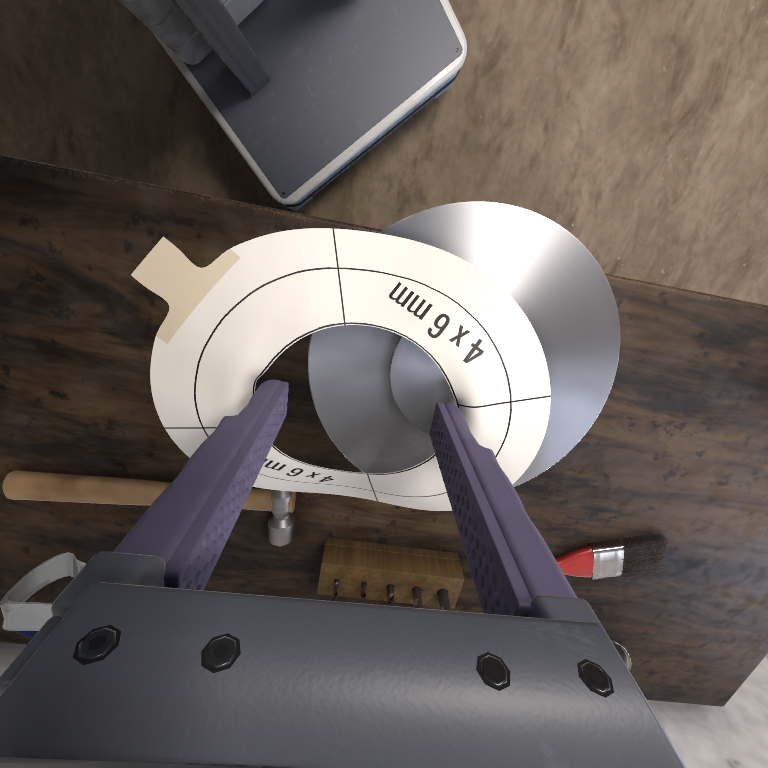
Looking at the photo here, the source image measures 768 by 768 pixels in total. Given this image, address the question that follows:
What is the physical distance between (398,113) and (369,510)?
0.88 m

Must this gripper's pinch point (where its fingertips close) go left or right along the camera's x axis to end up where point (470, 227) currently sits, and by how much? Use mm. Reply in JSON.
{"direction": "right", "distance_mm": 53}

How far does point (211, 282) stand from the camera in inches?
5.78

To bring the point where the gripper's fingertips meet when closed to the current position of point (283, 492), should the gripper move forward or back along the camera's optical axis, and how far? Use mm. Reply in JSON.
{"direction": "forward", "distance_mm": 240}

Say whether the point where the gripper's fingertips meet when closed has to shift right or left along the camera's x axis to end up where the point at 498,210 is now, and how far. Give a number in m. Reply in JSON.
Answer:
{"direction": "right", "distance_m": 0.065}

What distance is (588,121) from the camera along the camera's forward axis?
41.44 inches

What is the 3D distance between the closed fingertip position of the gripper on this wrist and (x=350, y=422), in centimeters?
5.2

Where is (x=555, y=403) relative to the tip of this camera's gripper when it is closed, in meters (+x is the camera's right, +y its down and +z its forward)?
(0.111, 0.000, 0.048)

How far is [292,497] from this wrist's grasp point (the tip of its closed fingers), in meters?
0.29

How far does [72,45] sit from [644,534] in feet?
5.41

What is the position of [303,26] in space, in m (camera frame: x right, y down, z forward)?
(-0.172, -0.766, 0.789)

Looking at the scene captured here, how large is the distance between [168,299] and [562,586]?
160 millimetres

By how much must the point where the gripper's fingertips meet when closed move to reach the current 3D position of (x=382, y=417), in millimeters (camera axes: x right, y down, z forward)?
(9, 8, 49)

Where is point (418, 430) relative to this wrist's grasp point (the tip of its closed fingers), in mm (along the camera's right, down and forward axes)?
(31, 17, 53)

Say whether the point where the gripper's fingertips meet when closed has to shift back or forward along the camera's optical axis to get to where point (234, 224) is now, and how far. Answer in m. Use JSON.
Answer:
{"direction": "forward", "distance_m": 0.160}

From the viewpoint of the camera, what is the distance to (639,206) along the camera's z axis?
44.77 inches

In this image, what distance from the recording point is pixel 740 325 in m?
0.37

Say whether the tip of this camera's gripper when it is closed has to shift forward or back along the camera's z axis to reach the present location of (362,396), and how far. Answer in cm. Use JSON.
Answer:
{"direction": "forward", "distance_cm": 4.4}

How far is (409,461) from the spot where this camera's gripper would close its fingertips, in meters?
0.07

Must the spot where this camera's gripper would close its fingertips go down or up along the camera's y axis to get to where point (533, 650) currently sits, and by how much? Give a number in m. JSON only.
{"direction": "down", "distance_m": 0.029}
